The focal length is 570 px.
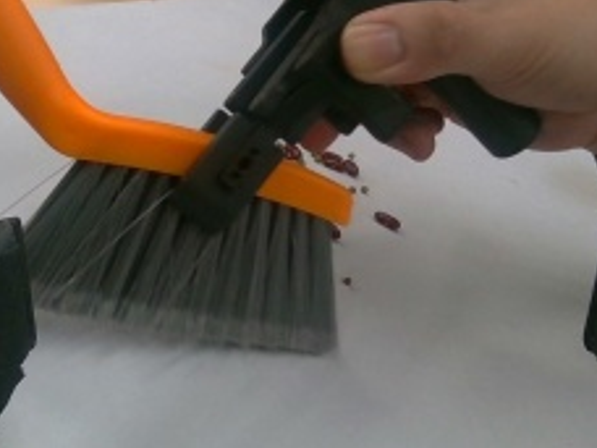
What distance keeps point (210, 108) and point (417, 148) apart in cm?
19.9

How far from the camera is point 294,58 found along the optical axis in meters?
0.189

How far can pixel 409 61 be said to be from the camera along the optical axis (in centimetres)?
17.7

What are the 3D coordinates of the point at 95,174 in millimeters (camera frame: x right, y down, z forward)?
(-72, -18, 196)

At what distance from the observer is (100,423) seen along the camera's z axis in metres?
0.189

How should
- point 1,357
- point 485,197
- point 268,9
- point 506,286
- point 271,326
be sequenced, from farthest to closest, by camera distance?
point 268,9 → point 485,197 → point 506,286 → point 271,326 → point 1,357

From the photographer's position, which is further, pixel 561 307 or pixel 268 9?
pixel 268 9

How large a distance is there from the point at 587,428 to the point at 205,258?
193 mm

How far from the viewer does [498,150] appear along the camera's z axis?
9.35 inches

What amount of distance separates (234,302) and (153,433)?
54 mm

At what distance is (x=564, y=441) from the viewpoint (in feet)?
0.842

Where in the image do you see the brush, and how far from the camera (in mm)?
(318, 195), 221 mm

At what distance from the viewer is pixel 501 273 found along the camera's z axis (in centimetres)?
35.2

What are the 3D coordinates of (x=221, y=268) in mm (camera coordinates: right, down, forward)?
(-29, 17, 210)

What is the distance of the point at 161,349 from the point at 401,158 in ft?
0.883

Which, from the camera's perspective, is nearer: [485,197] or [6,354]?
[6,354]

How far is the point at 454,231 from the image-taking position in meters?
0.375

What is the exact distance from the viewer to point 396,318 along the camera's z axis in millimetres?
286
